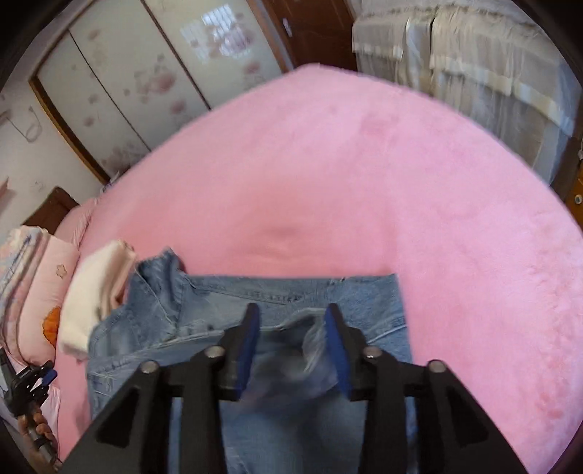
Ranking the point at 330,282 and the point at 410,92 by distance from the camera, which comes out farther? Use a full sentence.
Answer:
Between the point at 330,282 and the point at 410,92, the greater distance from the camera belongs to the point at 410,92.
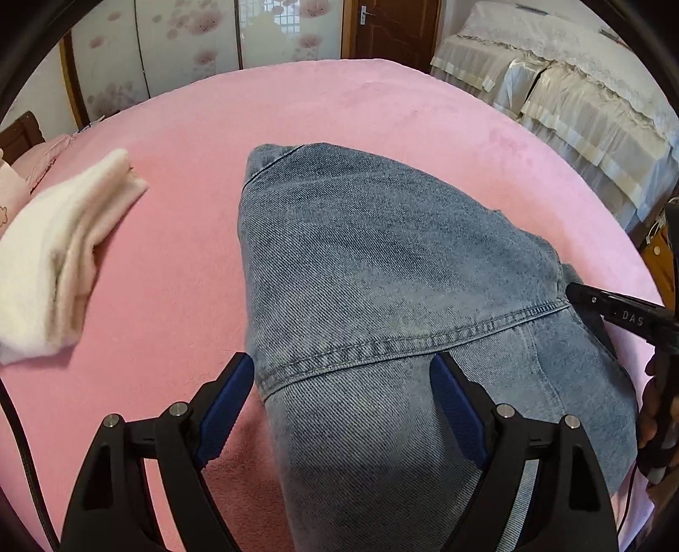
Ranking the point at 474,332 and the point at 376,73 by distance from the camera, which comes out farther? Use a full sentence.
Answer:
Between the point at 474,332 and the point at 376,73, the greater distance from the camera belongs to the point at 376,73.
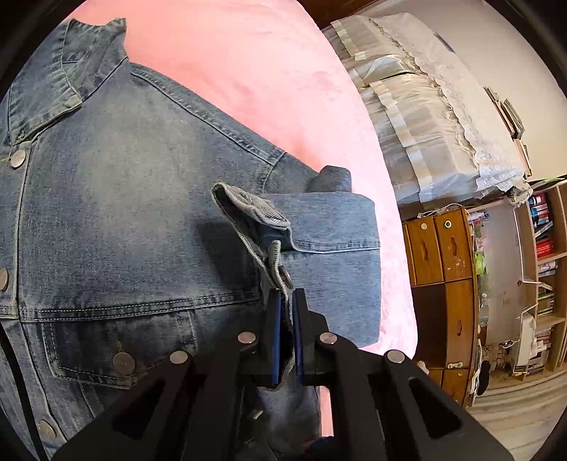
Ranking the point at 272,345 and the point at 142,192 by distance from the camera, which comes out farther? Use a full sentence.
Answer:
Between the point at 272,345 and the point at 142,192, the greater distance from the camera belongs to the point at 142,192.
